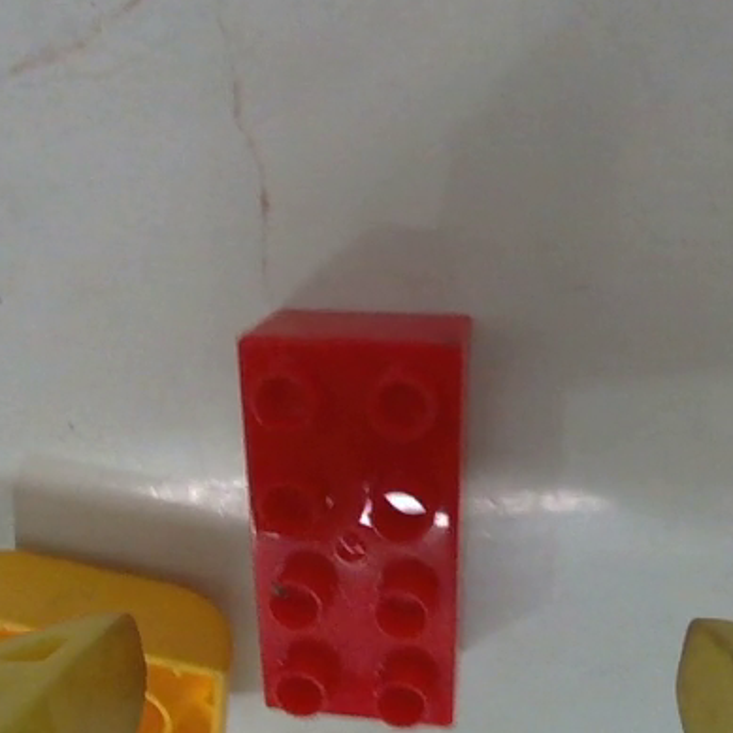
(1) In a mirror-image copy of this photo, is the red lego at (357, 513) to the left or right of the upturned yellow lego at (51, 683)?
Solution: Left.
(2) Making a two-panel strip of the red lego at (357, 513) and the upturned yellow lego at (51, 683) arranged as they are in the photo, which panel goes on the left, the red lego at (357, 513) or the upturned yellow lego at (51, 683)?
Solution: The upturned yellow lego.
